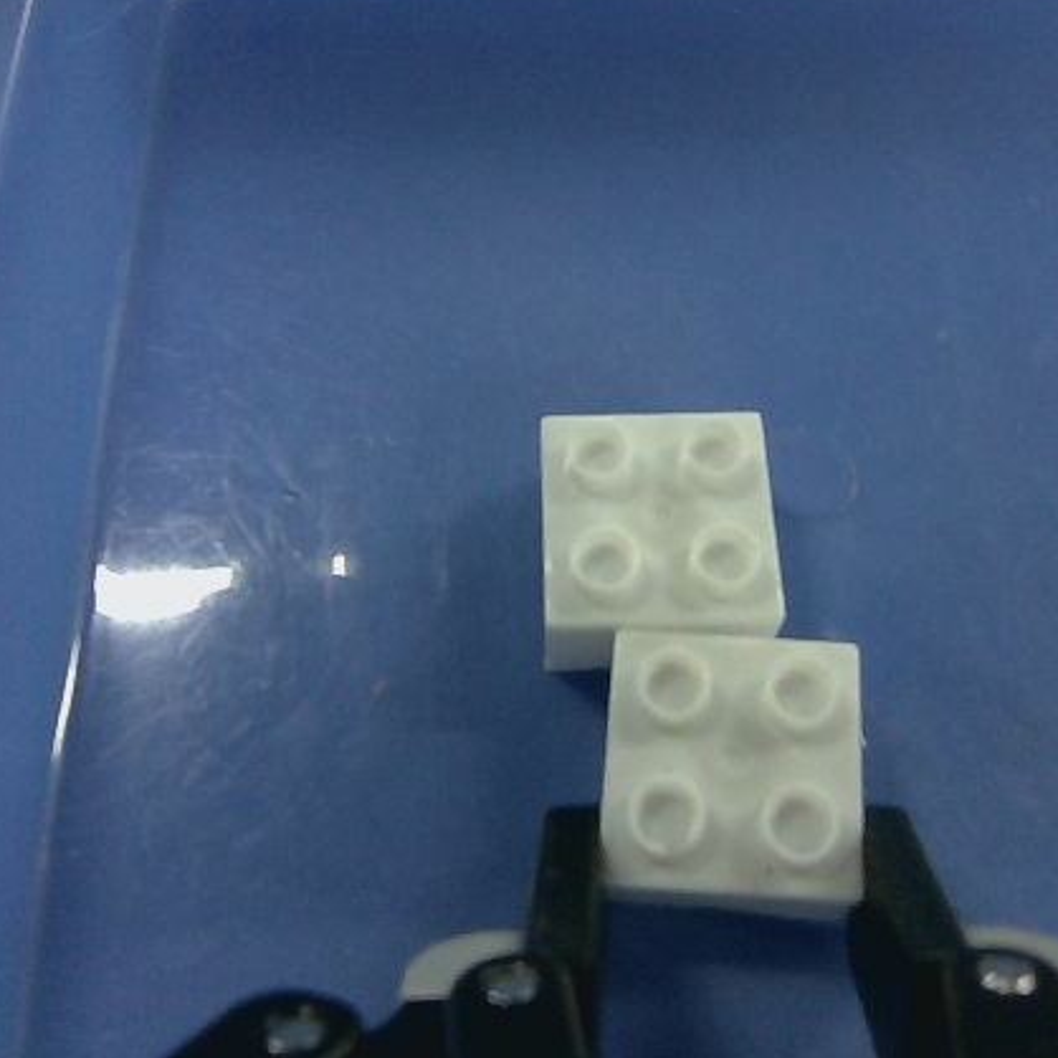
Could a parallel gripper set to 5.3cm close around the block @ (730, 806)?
yes

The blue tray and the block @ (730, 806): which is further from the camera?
the blue tray

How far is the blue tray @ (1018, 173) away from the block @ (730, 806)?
Around 13.8cm.

